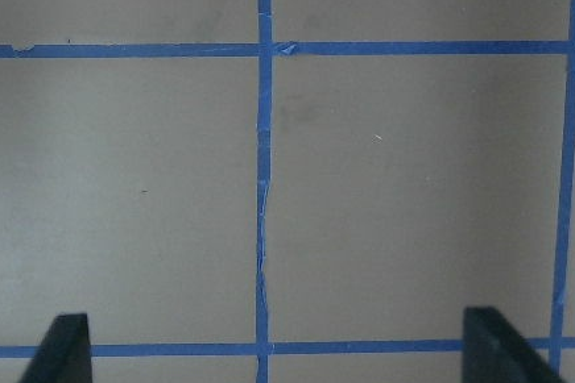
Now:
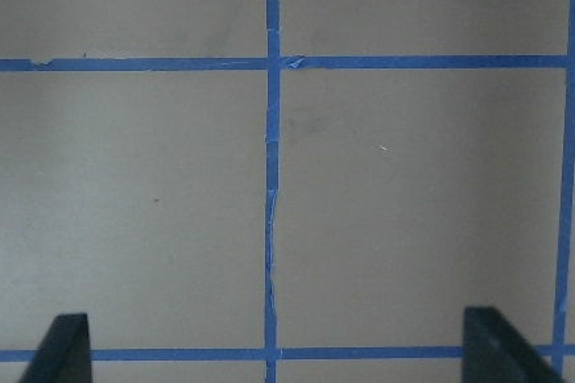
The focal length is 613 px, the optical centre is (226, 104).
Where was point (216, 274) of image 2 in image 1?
[207, 267]
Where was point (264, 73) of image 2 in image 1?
[255, 59]
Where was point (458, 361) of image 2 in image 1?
[456, 358]
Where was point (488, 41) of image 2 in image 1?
[487, 26]
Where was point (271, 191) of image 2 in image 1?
[262, 182]
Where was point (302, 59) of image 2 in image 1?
[295, 45]
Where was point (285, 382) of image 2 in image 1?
[278, 377]
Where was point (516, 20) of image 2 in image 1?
[516, 4]
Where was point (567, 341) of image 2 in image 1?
[565, 334]
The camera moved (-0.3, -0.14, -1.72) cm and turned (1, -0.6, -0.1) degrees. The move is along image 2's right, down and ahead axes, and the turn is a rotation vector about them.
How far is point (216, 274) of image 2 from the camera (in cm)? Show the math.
In image 1: (207, 267)
Lens distortion: small
With the camera's turn undone = (207, 267) rotated by (-1, 0.6, 0.1) degrees = (213, 278)
Parallax in y = 278 - 274 = 4 px, too small to triangulate
Depth by eye ≈ 49.8 cm
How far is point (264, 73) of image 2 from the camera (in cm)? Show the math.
In image 1: (255, 59)
Lens distortion: small
With the camera's turn undone = (255, 59) rotated by (-1, 0.6, 0.1) degrees = (261, 70)
Parallax in x = 261 - 264 = -3 px, too small to triangulate
Depth by eye ≈ 48.0 cm
